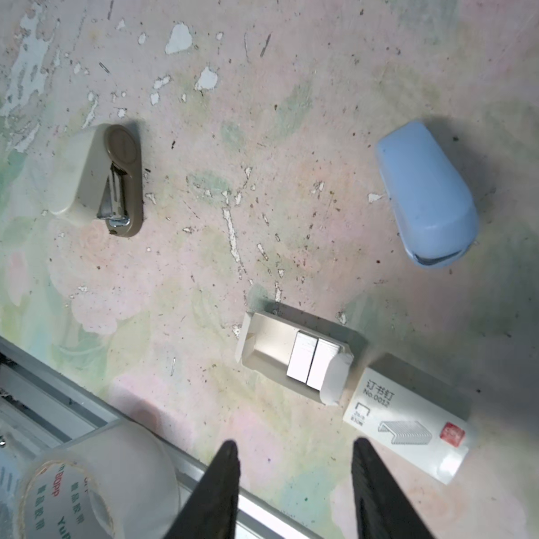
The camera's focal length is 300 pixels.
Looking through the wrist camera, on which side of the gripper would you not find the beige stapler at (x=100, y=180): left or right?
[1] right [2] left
[1] right
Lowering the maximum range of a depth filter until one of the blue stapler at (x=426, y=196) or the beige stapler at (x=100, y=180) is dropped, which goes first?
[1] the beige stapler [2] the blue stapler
[1] the beige stapler
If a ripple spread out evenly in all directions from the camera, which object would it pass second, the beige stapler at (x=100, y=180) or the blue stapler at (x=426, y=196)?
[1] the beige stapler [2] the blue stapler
[1] the beige stapler
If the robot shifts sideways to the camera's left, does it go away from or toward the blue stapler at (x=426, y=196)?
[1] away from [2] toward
[1] away from
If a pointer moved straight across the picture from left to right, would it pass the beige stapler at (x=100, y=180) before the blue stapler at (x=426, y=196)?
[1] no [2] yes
[2] yes
